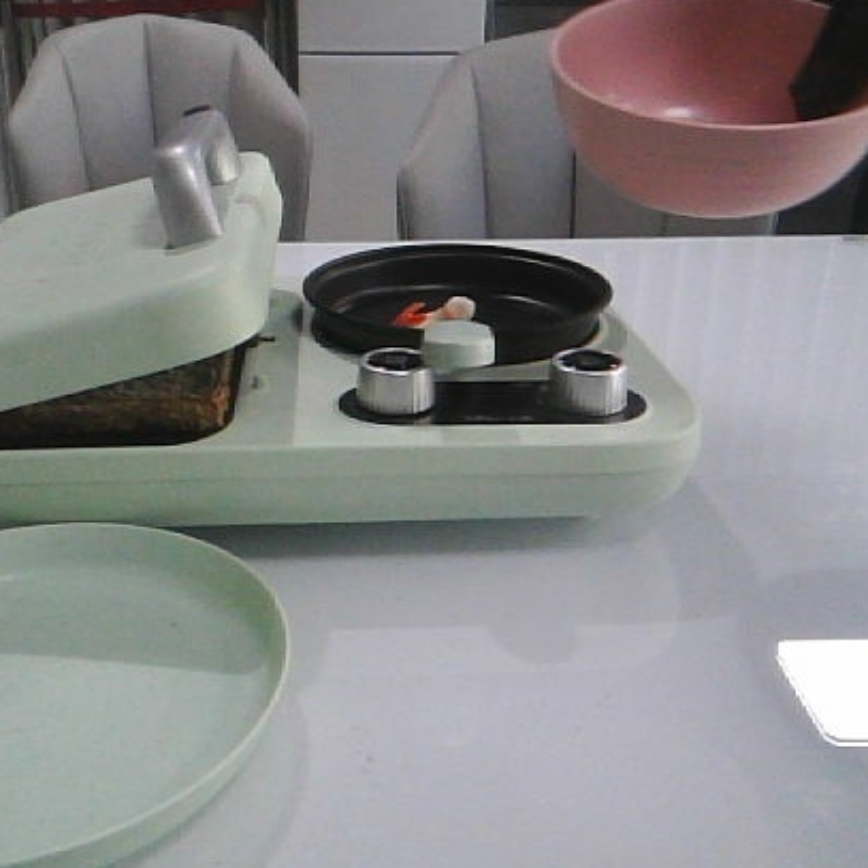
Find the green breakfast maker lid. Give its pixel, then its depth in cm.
(97, 297), 40.6 cm
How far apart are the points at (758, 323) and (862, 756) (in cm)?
47.3
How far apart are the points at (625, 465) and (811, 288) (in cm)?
50.1
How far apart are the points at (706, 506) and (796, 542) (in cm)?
4.7
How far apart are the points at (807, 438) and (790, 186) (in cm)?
22.2
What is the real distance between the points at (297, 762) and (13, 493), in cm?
16.6
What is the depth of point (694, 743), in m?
0.350
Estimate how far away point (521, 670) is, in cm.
38.7
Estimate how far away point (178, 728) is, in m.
0.347
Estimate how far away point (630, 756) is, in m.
0.345
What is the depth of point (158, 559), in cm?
42.9
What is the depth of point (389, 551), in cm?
46.8
